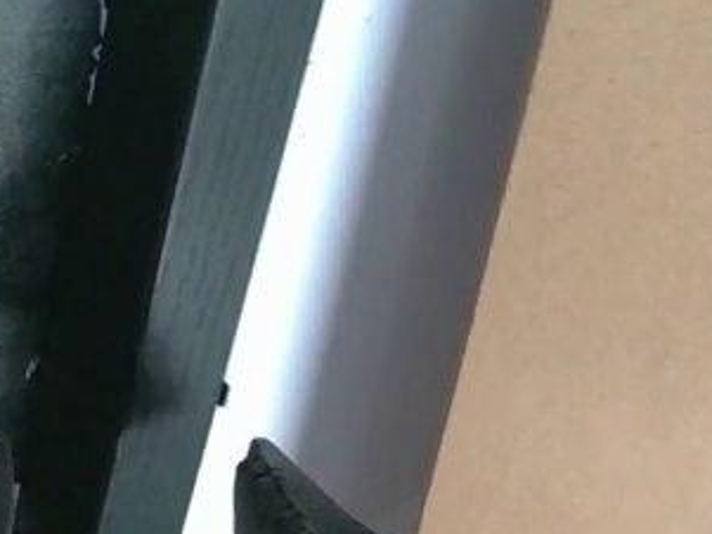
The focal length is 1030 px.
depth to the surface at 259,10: 14.2 cm.
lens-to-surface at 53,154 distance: 15.0 cm.
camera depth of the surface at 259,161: 15.2 cm.
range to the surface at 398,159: 19.1 cm.
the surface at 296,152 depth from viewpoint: 17.3 cm.
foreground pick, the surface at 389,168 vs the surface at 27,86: The surface at 27,86.
